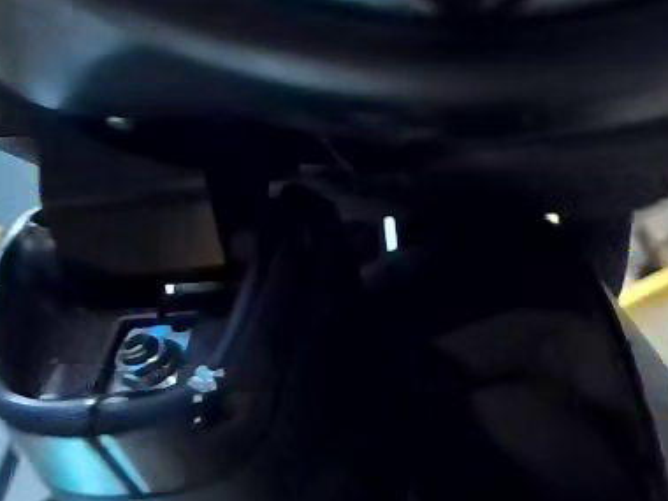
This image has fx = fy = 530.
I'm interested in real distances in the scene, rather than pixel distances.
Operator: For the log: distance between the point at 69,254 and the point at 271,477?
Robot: My estimate is 3.5 cm.
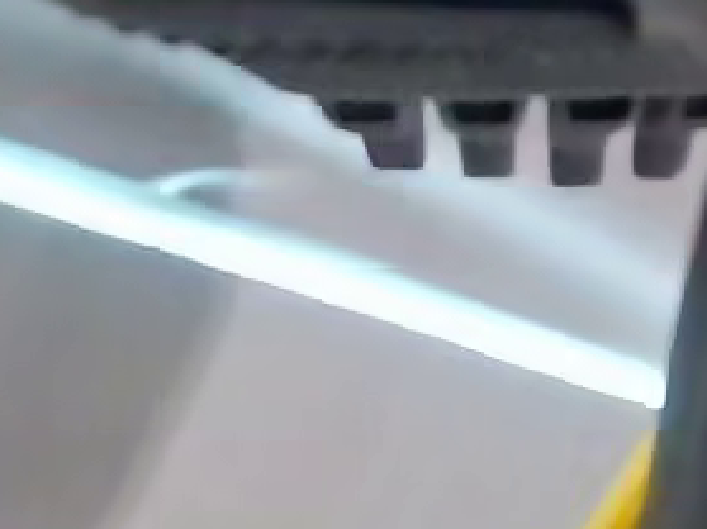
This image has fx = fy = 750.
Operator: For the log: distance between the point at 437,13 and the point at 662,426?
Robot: My estimate is 3.7 cm.
